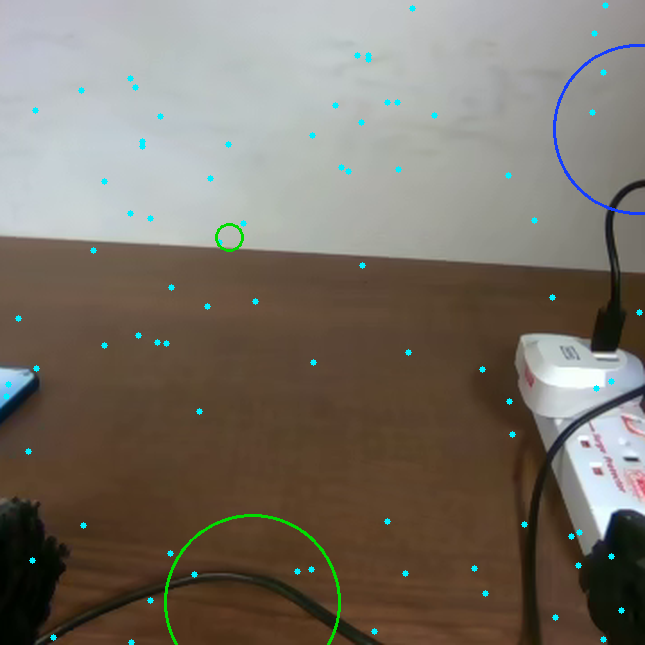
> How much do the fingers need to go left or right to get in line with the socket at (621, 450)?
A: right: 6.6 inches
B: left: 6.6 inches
A
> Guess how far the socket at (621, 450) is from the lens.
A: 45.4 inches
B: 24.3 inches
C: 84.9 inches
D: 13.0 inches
D
